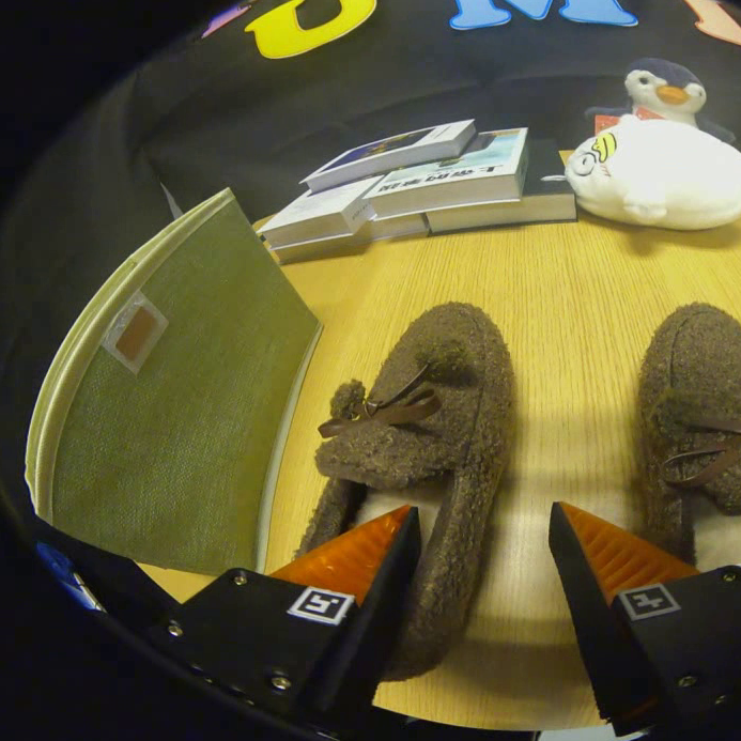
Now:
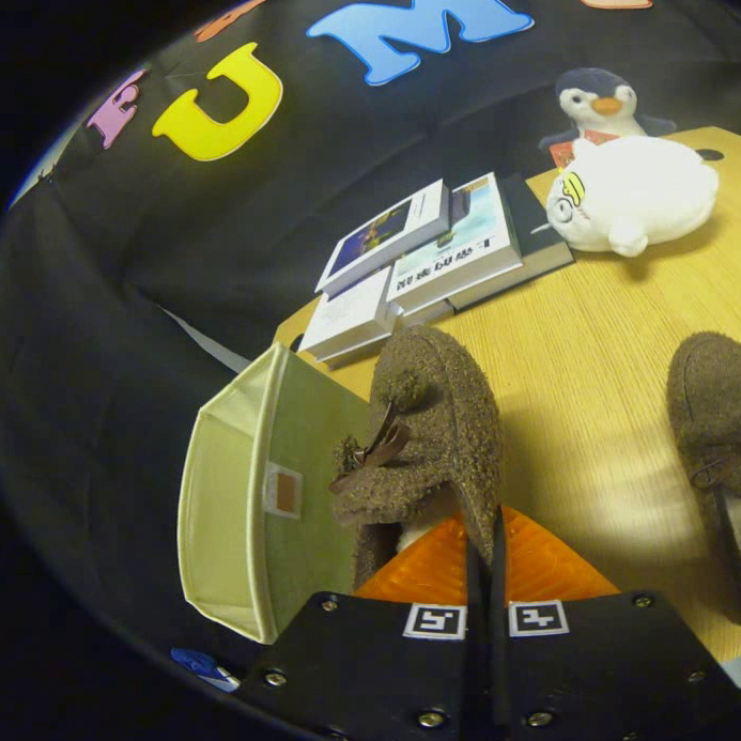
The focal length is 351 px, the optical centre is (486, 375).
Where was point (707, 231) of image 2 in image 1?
[729, 236]
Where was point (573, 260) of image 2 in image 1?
[576, 218]
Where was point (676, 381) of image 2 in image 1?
[661, 346]
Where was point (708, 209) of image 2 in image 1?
[740, 209]
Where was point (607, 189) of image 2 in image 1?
[639, 157]
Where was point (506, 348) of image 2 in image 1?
[467, 276]
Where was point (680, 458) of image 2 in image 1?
[638, 447]
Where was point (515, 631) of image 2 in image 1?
on the gripper
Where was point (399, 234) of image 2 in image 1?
[406, 147]
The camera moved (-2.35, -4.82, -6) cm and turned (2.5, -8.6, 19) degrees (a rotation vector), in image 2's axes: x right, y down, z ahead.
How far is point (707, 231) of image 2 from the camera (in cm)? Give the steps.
Same point in image 1: (729, 236)
Lens distortion: too large to triangulate
Depth by eye: about 30.6 cm
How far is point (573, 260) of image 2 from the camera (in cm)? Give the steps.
Same point in image 1: (576, 218)
Lens distortion: too large to triangulate
Depth by eye: about 38.3 cm
